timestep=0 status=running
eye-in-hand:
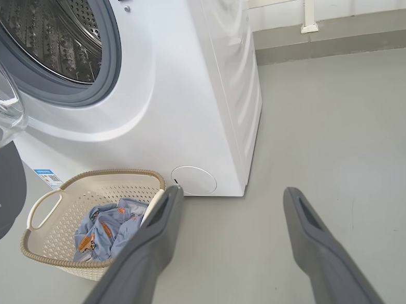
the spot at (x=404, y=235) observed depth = 42.9 centimetres
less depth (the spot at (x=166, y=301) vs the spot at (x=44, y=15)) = The spot at (x=166, y=301)
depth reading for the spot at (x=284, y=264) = 46.0 centimetres
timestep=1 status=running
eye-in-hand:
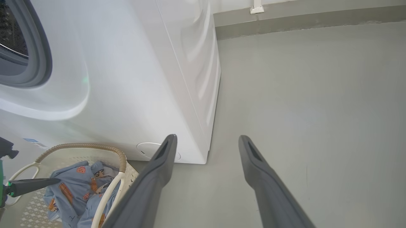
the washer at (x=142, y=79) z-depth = 20.2 centimetres
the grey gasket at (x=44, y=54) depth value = 21.6 centimetres
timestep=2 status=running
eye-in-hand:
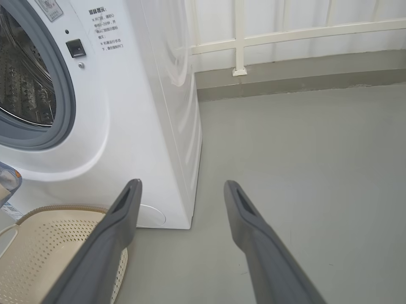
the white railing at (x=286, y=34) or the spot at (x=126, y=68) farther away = The white railing at (x=286, y=34)
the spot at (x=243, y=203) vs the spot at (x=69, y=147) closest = The spot at (x=243, y=203)
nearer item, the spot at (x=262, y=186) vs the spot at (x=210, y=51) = The spot at (x=262, y=186)
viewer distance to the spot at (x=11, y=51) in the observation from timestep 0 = 54.2 centimetres
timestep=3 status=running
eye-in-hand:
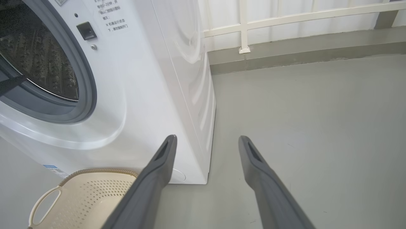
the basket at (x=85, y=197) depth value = 48.0 centimetres
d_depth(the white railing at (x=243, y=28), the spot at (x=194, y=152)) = 56.7 centimetres
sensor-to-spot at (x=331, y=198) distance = 38.2 centimetres
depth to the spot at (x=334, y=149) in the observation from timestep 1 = 36.4 centimetres
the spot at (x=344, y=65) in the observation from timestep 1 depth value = 54.2 centimetres
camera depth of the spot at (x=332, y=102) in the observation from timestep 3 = 62.8 centimetres
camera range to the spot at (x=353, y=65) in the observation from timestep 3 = 79.0 centimetres
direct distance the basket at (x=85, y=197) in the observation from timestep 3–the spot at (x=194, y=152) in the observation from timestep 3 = 40.3 centimetres
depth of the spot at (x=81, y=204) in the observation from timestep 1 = 33.6 centimetres
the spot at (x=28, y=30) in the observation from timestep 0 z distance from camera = 57.0 centimetres
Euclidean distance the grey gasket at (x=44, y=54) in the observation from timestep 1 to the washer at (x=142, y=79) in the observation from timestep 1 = 15.7 centimetres
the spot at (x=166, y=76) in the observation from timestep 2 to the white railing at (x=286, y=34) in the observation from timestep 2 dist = 92.3 centimetres
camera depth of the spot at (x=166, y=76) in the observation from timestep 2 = 35.4 centimetres
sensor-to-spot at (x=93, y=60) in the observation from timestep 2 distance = 27.5 centimetres
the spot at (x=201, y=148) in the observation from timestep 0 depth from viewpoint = 50.4 centimetres
